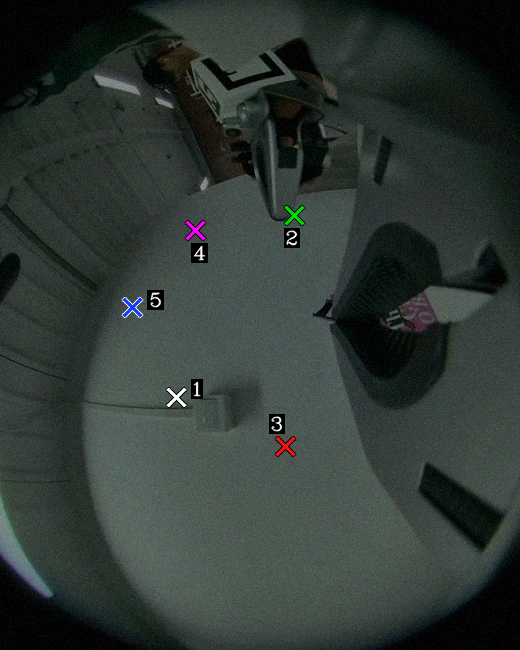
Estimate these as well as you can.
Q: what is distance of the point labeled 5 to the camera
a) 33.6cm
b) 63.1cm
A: b)
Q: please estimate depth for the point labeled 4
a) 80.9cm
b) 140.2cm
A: a)
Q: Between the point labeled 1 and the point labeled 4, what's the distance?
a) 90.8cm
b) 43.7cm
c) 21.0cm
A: a)
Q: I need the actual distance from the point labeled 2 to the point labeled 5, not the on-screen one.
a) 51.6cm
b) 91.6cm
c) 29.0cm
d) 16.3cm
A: b)
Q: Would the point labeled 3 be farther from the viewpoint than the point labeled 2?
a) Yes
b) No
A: b)
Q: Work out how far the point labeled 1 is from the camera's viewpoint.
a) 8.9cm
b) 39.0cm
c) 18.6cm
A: b)
